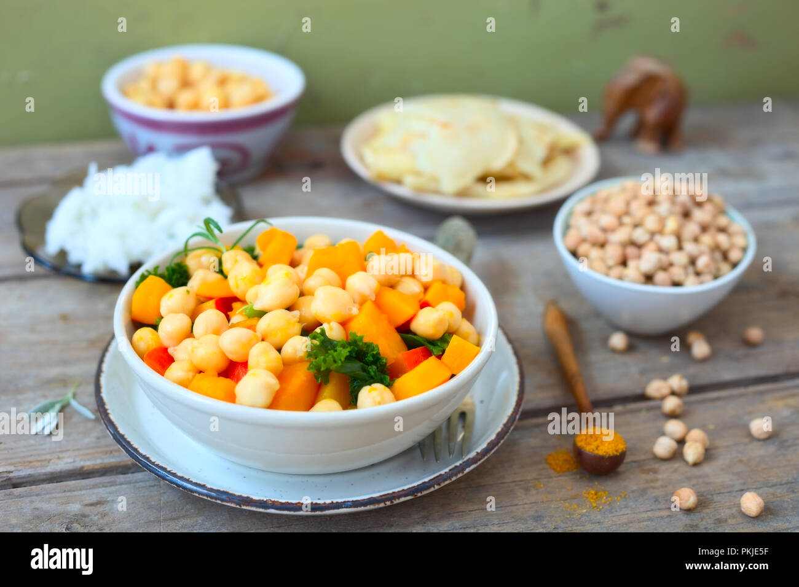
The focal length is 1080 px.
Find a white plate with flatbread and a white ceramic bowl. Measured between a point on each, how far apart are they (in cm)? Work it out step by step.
White plate with flatbread: pixel (471, 154), depth ≈ 67.7 cm
White ceramic bowl: pixel (308, 427), depth ≈ 41.7 cm
Offset in the image plane ≈ 16.0 cm
Depth offset = 67.7 - 41.7 = 26.0 cm
Straight-line distance = √(offset in the image plane² + depth offset²) = √(16.0² + 26.0²) = 30.5 cm
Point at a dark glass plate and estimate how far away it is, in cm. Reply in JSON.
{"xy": [44, 212], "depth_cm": 63.6}
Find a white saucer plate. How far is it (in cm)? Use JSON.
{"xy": [303, 489], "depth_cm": 45.4}
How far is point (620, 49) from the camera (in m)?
0.88
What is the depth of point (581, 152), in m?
0.76
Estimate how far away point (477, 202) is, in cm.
67.1
